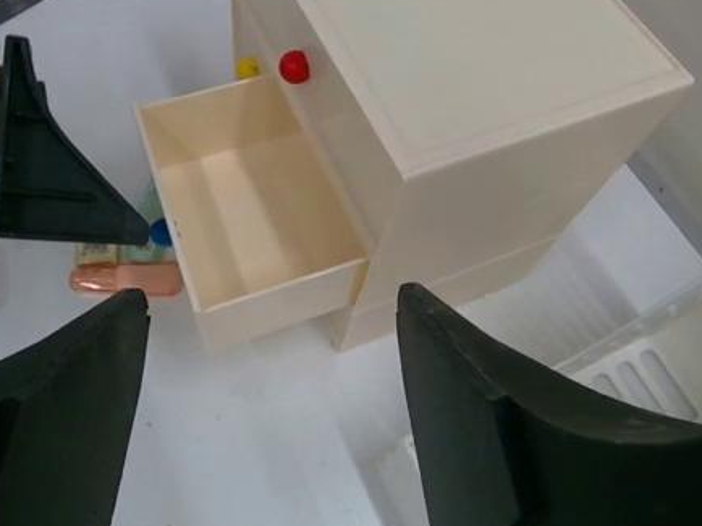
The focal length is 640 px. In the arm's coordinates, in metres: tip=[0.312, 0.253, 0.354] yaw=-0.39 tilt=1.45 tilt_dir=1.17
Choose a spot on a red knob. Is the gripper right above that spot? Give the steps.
Red knob: at (293, 67)
Spot straight below the gripper: (240, 516)
Gap right in the picture ≈ 0.016 m
Gap up in the picture ≈ 0.200 m
Picture right, in the arm's axes = (cos(yaw), sin(yaw)) = (cos(-0.39), sin(-0.39)) = (0.925, -0.380)
Picture up, in the arm's axes = (-sin(yaw), cos(yaw)) = (0.380, 0.925)
Move = gap right × picture right + gap up × picture up = 0.016 × (0.925, -0.380) + 0.200 × (0.380, 0.925) = (0.091, 0.179) m
New position = tip + move = (0.312, 0.253) + (0.091, 0.179) = (0.403, 0.432) m
Distance to move = √(0.091² + 0.179²) = 0.201 m
Lined up (within 0.02 m)? 0.201 ≥ 0.02, so no
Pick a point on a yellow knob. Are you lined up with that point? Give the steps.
Yellow knob: at (246, 67)
Spot straight below the gripper: (240, 516)
Gap right in the picture ≈ -0.010 m
Gap up in the picture ≈ 0.276 m
Picture right, in the arm's axes = (cos(yaw), sin(yaw)) = (cos(-0.39), sin(-0.39)) = (0.925, -0.380)
Picture up, in the arm's axes = (-sin(yaw), cos(yaw)) = (0.380, 0.925)
Move = gap right × picture right + gap up × picture up = -0.010 × (0.925, -0.380) + 0.276 × (0.380, 0.925) = (0.096, 0.259) m
New position = tip + move = (0.312, 0.253) + (0.096, 0.259) = (0.408, 0.512) m
Distance to move = √(0.096² + 0.259²) = 0.276 m
Lined up (within 0.02 m)? 0.276 ≥ 0.02, so no
